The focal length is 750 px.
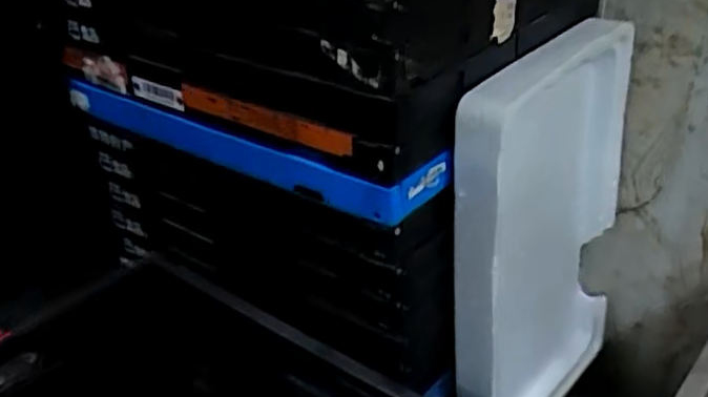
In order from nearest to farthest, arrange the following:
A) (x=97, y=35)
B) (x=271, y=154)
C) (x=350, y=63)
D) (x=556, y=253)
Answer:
(x=350, y=63) → (x=271, y=154) → (x=97, y=35) → (x=556, y=253)

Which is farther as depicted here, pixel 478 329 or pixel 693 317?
pixel 693 317

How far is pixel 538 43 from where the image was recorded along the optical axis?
0.766 m

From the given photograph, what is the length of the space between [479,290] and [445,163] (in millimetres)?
134

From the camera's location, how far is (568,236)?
0.929m

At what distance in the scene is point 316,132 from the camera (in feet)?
2.176

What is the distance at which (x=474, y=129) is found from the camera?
655 mm

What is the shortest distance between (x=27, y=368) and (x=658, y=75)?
82.3cm

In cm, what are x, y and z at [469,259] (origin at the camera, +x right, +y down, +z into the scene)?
(11.1, 5.9, 71.9)

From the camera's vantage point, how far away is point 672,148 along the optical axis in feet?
2.899

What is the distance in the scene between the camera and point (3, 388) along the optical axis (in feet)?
2.972

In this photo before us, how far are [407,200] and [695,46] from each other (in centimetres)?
41.5

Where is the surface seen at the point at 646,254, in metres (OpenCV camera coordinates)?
(0.384, 0.074, 0.961)

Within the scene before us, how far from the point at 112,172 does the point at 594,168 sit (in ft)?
1.912

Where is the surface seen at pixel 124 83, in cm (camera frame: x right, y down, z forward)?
(-24.3, -12.2, 81.4)

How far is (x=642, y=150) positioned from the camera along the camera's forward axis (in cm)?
89.9

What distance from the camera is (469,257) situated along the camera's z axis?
0.715 metres

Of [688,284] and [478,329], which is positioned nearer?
[478,329]

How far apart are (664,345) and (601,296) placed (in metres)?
0.103

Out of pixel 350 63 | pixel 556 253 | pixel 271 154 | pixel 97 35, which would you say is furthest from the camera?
pixel 556 253

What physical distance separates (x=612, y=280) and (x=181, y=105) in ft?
1.984

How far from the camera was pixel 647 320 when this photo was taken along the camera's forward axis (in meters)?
0.985
